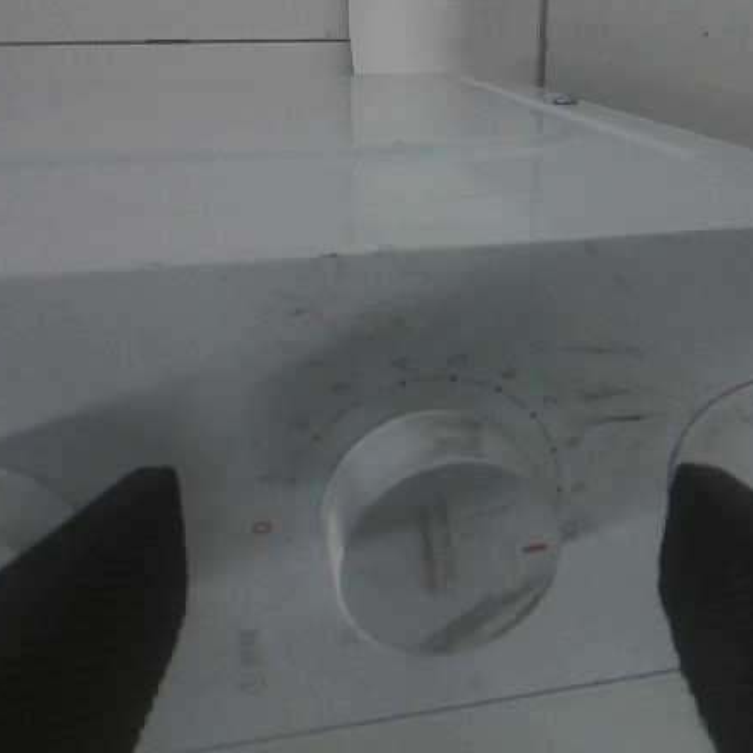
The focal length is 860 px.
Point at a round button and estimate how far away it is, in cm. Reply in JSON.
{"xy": [440, 511], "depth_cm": 13.5}
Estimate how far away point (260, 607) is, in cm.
15.2
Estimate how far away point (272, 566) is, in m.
0.150
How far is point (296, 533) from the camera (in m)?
0.149
